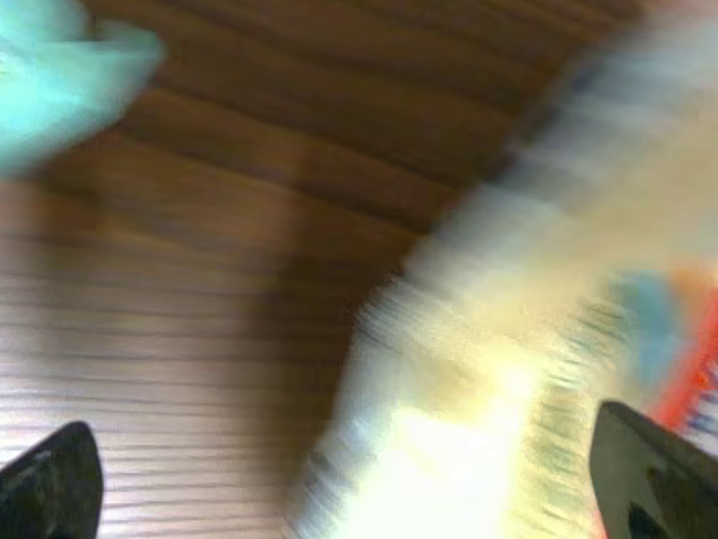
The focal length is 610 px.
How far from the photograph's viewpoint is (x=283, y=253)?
15.9cm

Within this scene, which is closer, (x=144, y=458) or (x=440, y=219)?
(x=144, y=458)

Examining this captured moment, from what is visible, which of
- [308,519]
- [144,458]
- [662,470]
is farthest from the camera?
[308,519]

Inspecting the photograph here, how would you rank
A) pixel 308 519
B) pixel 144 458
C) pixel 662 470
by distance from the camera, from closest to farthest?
1. pixel 662 470
2. pixel 144 458
3. pixel 308 519

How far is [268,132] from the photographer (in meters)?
0.153

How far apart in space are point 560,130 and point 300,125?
0.085 metres

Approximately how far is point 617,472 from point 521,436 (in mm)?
70

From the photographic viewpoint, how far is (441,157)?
174mm

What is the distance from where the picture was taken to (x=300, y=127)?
6.15 inches

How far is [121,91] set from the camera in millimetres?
138

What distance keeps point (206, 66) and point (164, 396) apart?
0.267 ft

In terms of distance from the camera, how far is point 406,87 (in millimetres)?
167

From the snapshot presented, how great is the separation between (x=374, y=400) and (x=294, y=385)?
23 mm

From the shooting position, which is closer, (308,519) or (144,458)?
(144,458)

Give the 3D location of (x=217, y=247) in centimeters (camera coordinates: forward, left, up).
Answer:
(15.1, 3.5, 0.5)

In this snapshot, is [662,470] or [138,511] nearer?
[662,470]

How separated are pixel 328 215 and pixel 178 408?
0.062 metres

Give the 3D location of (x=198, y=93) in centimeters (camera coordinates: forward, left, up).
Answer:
(14.5, 3.9, 4.3)

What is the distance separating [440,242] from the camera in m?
0.177

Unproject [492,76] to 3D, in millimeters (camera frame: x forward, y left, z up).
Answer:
(178, -39, 57)

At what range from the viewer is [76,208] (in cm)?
13.7

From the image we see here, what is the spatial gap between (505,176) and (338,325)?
0.222 ft

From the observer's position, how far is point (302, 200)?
159 millimetres
